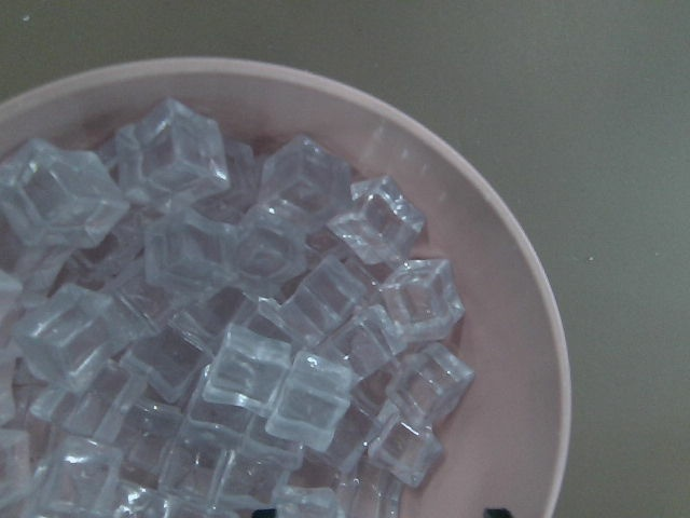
Find the difference in distance from the camera, point (440,475) versus point (319,145). Measure in cm. Answer in JSON.
=> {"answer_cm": 3.4}
Give the depth of point (542,359) relative to the camera. Measure in cm. Answer in JSON.
=> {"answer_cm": 15.4}
Tell me the distance from the viewpoint to point (297,365). Measure in cm. Answer in JSON.
=> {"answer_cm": 17.2}
Is point (657,83) nearer the camera than point (220,227) is? Answer in JSON.
=> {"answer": false}
